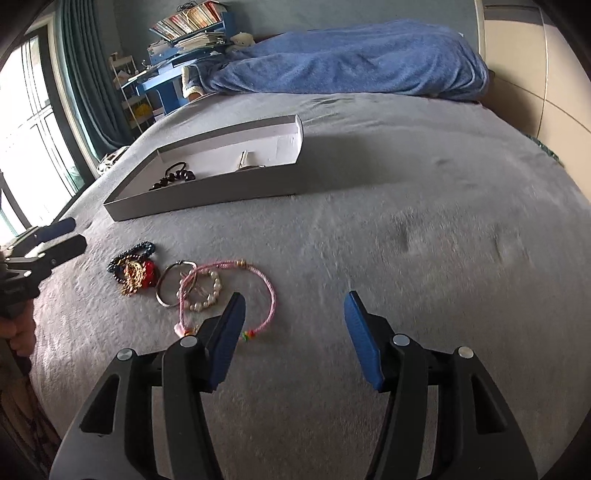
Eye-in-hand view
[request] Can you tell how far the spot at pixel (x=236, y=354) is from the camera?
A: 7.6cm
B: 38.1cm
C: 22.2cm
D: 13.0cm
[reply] D: 13.0cm
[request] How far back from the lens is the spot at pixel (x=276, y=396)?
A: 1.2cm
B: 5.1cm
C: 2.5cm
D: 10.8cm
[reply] D: 10.8cm
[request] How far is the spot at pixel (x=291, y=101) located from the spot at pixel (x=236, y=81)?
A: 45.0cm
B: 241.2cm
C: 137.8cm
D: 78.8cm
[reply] A: 45.0cm
